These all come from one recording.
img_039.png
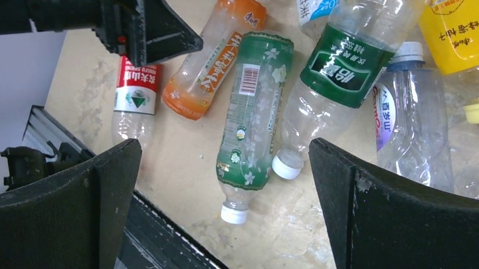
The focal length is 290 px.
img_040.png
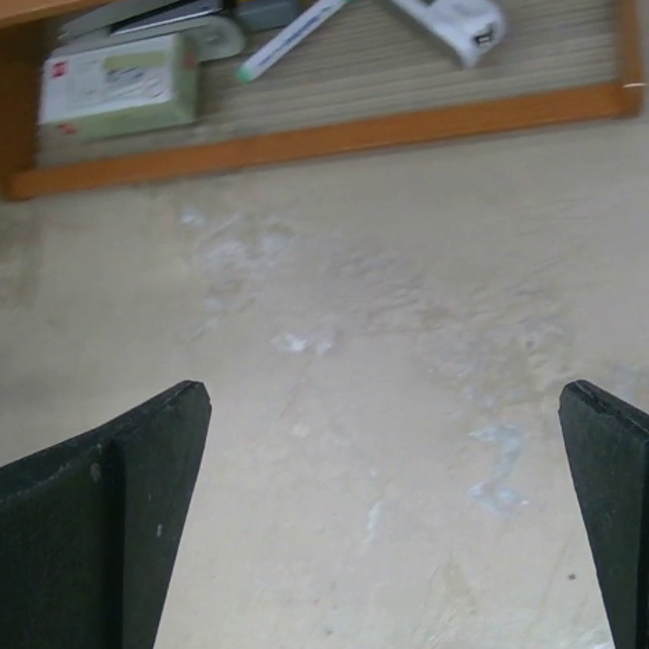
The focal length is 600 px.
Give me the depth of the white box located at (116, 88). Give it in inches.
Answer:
16.7 inches from the camera.
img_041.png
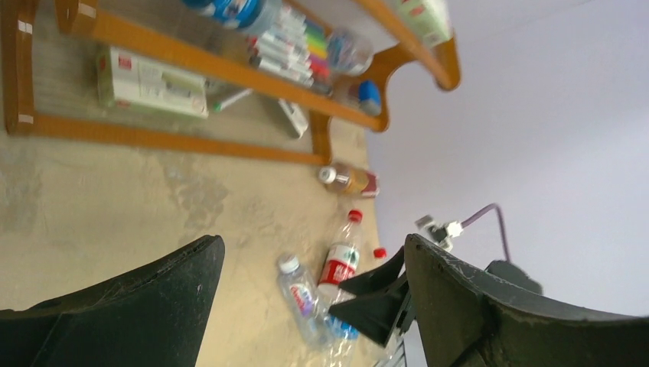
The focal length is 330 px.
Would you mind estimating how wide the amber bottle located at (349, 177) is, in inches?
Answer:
Probably around 2.6 inches.
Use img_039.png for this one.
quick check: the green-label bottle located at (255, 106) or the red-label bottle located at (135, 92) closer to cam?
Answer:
The green-label bottle is in front.
